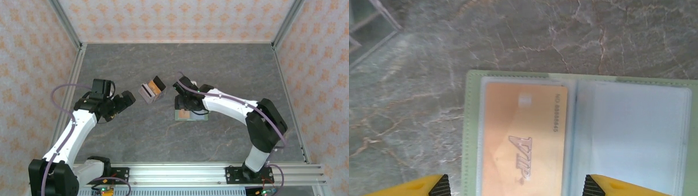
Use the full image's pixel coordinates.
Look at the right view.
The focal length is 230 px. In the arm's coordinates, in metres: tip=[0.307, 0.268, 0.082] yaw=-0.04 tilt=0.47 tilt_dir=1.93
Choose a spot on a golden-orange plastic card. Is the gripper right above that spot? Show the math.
Golden-orange plastic card: pixel (523, 145)
Going straight down, the gripper lands at: (533, 150)
Error right in the image ≈ -0.006 m
Error up in the image ≈ 0.003 m
Image right, in the arm's axes = (cos(yaw), sin(yaw)) = (cos(-0.04), sin(-0.04)) = (0.999, -0.040)
Image up, in the arm's axes = (-sin(yaw), cos(yaw)) = (0.040, 0.999)
Move = error right × image right + error up × image up = -0.006 × (0.999, -0.040) + 0.003 × (0.040, 0.999) = (-0.006, 0.003) m
New position = tip + move = (0.307, 0.268) + (-0.006, 0.003) = (0.301, 0.271) m
Distance to move = √((-0.006)² + 0.003²) = 0.007 m
Lined up (within 0.02 m)? 0.007 < 0.02, so yes
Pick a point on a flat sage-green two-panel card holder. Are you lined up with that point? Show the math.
Flat sage-green two-panel card holder: pixel (572, 136)
Going straight down, the gripper lands at: (533, 150)
Error right in the image ≈ 0.027 m
Error up in the image ≈ 0.009 m
Image right, in the arm's axes = (cos(yaw), sin(yaw)) = (cos(-0.04), sin(-0.04)) = (0.999, -0.040)
Image up, in the arm's axes = (-sin(yaw), cos(yaw)) = (0.040, 0.999)
Move = error right × image right + error up × image up = 0.027 × (0.999, -0.040) + 0.009 × (0.040, 0.999) = (0.027, 0.008) m
New position = tip + move = (0.307, 0.268) + (0.027, 0.008) = (0.334, 0.276) m
Distance to move = √(0.027² + 0.008²) = 0.028 m
Lined up (within 0.02 m)? 0.028 ≥ 0.02, so no
